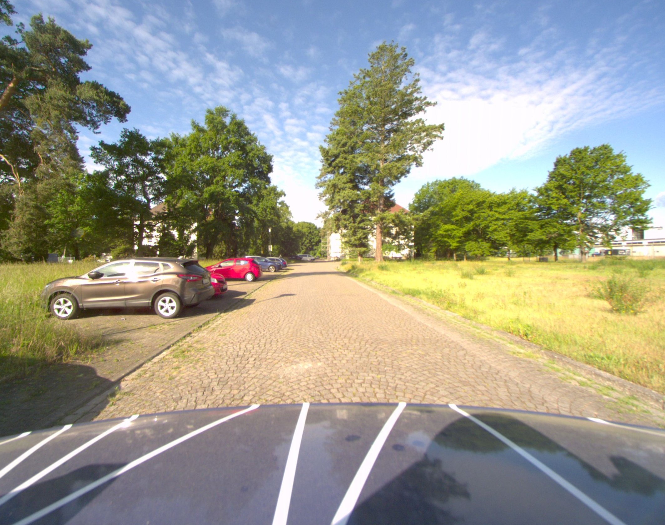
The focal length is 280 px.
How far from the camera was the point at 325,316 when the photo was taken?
24.8 feet

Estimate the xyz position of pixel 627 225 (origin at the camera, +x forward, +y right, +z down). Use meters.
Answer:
(27.02, 25.16, -3.18)

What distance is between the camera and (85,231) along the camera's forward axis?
142 ft

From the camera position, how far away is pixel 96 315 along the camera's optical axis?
788cm

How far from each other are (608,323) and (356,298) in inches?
260

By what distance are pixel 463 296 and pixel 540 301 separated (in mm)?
2199

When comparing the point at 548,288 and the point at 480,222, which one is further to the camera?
the point at 480,222

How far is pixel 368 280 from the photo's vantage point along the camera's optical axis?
58.3 ft

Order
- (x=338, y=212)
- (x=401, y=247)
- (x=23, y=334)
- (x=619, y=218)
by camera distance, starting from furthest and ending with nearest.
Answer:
(x=338, y=212)
(x=401, y=247)
(x=619, y=218)
(x=23, y=334)

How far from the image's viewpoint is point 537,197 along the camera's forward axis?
1323 inches

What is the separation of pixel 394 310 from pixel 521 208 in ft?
129

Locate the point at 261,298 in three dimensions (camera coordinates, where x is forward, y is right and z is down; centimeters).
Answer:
(1115, -285, 145)

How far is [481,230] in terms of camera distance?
154 ft

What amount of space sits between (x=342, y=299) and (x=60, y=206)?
57996 mm

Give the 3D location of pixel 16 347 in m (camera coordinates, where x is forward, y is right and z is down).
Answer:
(3.91, -4.82, 1.30)

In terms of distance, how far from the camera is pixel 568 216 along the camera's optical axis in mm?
30564

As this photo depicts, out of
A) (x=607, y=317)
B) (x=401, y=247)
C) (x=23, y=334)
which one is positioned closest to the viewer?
(x=23, y=334)

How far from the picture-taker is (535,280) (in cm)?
1649

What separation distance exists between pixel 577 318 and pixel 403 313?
4073mm

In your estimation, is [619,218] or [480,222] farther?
[480,222]

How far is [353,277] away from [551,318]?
15.3m

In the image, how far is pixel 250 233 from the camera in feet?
152
